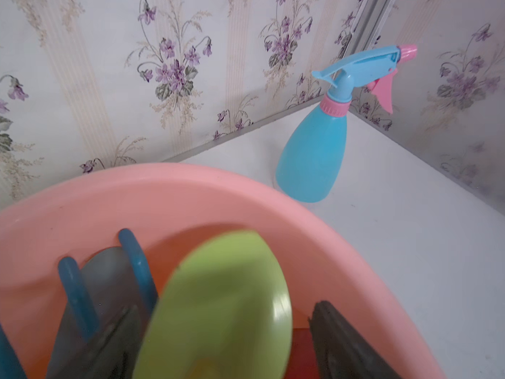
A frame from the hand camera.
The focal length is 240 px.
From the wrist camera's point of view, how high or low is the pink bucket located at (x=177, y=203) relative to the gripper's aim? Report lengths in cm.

1.1 centimeters up

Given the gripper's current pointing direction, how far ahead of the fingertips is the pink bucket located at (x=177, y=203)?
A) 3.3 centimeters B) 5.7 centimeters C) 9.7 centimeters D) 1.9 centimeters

B

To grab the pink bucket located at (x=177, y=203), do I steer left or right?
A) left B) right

A

